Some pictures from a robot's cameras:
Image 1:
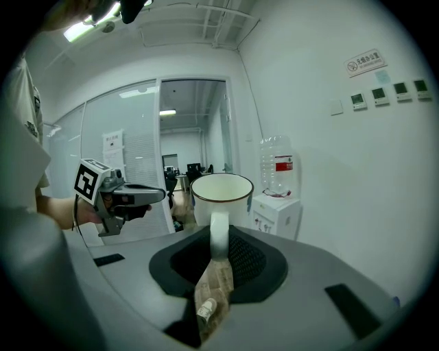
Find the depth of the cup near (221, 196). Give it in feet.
0.5 feet

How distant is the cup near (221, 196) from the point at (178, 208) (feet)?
10.1 feet

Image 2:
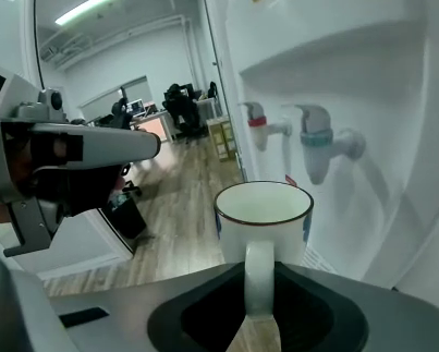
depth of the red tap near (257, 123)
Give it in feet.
0.7 feet

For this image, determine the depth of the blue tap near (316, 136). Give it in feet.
0.3 feet

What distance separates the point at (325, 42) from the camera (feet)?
0.3 feet

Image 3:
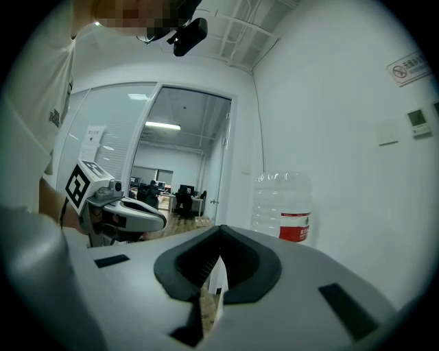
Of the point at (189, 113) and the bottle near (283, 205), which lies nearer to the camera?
the bottle near (283, 205)

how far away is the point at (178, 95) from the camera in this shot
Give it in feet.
7.9 feet

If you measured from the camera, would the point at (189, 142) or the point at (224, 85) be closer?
the point at (224, 85)

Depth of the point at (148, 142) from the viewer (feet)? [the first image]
3.4 feet

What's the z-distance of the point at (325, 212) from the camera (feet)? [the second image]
0.6 feet

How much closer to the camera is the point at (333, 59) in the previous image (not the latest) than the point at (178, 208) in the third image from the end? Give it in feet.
8.9 feet

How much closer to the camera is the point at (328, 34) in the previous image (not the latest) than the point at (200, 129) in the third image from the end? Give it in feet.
15.2 feet

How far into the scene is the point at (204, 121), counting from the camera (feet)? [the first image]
14.1 feet

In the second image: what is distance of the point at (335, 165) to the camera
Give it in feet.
0.5 feet

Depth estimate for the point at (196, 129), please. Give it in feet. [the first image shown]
15.2 feet

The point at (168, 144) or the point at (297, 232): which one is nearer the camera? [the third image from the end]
the point at (297, 232)

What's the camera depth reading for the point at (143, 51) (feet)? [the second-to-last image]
11.6 feet

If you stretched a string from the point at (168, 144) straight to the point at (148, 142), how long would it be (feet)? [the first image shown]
13.2 feet

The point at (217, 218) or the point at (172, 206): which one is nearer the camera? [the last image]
the point at (217, 218)

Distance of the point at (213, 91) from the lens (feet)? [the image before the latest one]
11.9 feet

